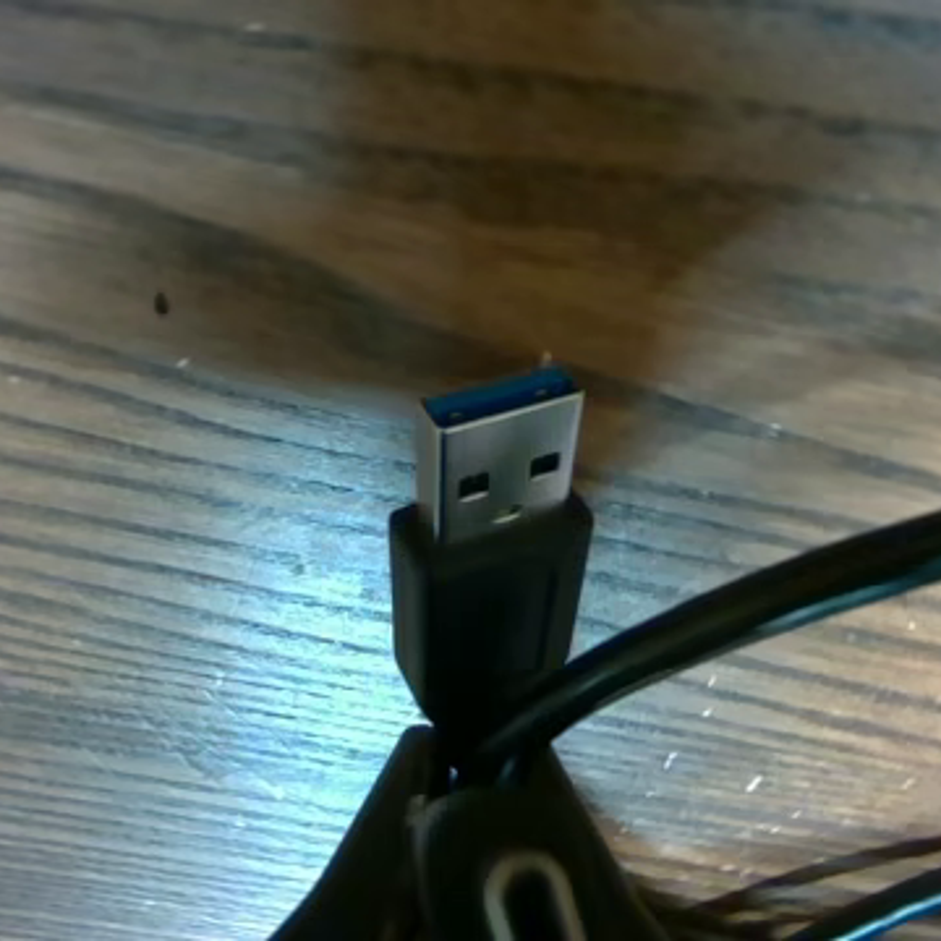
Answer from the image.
The breadth of the USB plug at (500, 484) is about 19mm.
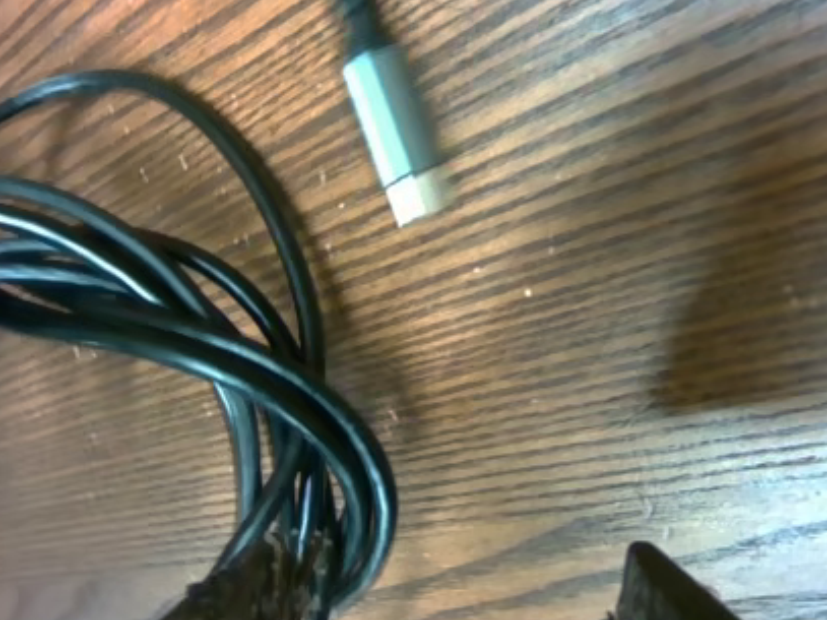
The breadth of the silver-tipped plug at (389, 141) is about 12mm.
